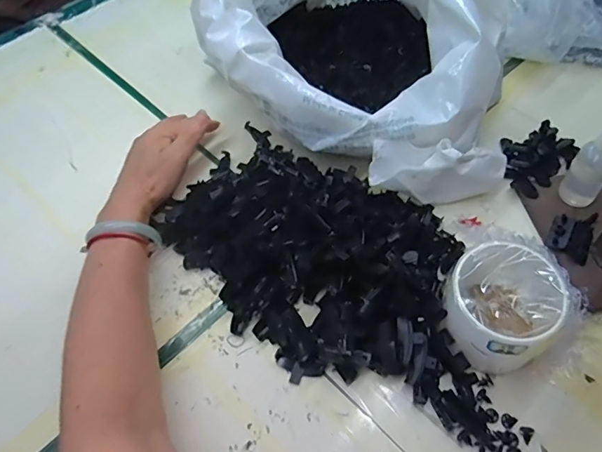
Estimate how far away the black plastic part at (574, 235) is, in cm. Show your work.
Edges: (595, 212), (579, 265)
Physical size ≈ 5.3 cm
Size in pixels = √((595 - 579)² + (265 - 212)²) = 55 px
Focal length ≈ 460 px
Distance from the camera = focal length · physical size / size in pixels = 460 · 5.3 / 55 = 44.3 cm
